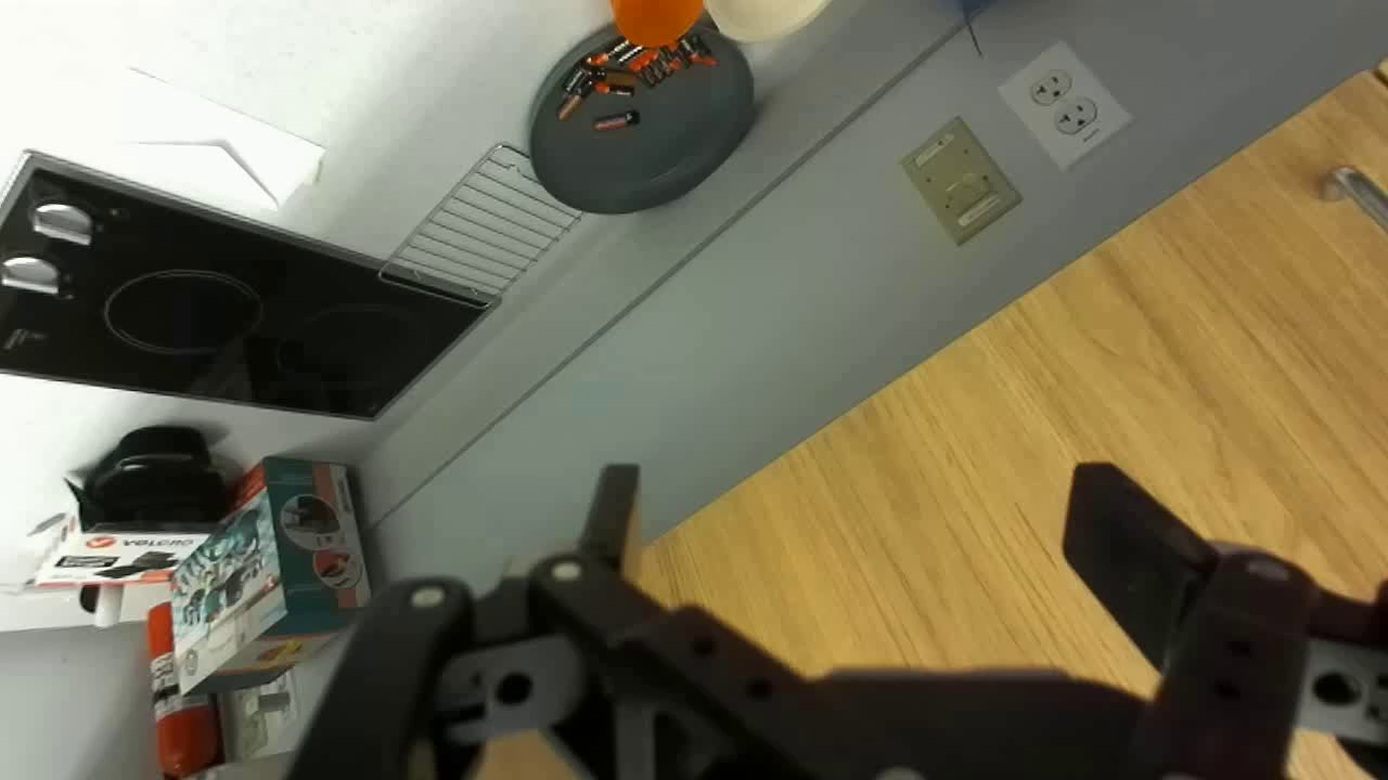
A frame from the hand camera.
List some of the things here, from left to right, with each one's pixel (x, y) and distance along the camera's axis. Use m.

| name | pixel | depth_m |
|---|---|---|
| white and orange box | [78, 557] | 1.093 |
| black electric cooktop | [106, 281] | 0.786 |
| black plastic object | [162, 478] | 1.036 |
| red fire extinguisher | [187, 726] | 1.308 |
| white and orange box | [285, 572] | 1.080 |
| metal wire rack | [499, 220] | 0.921 |
| dark gray plate | [696, 118] | 0.874 |
| beige wall plate | [965, 189] | 0.769 |
| white electrical outlet | [1056, 96] | 0.729 |

